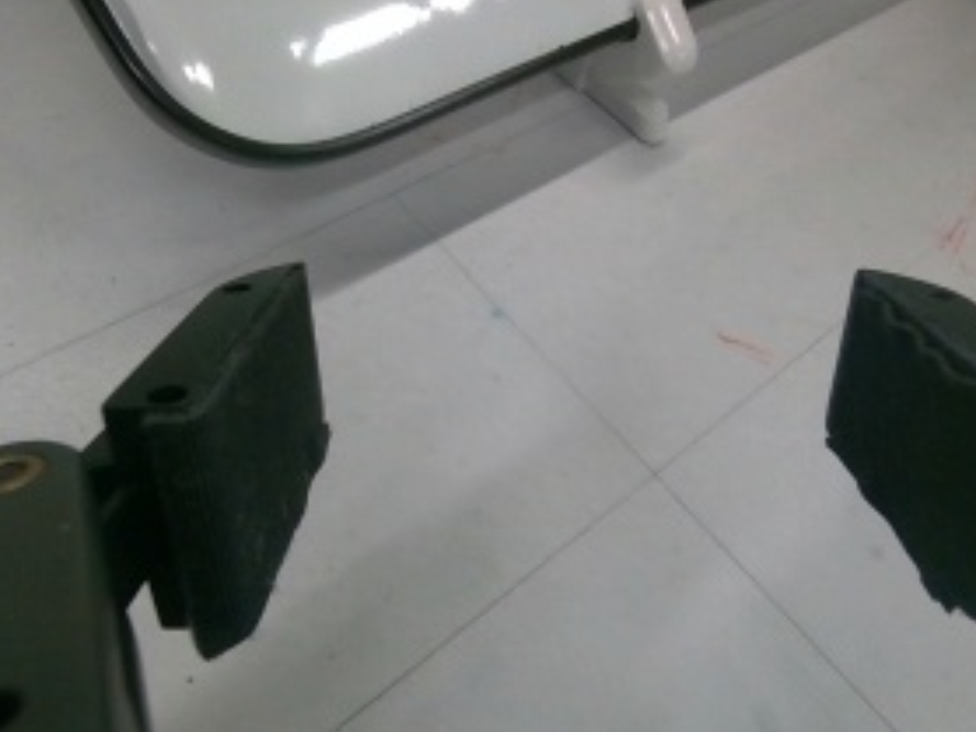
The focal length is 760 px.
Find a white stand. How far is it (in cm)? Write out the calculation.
Position in the image: (620, 75)
Opposite edges: (608, 110), (690, 24)
Size in pixels = √((690 - 608)² + (110 - 24)²) = 119 px
Actual size ≈ 3.2 cm
Depth = focal length · actual size / size in pixels = 760 · 3.2 / 119 = 20.4 cm
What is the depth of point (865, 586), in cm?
14.9
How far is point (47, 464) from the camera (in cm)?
7.1
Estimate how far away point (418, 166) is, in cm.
19.1
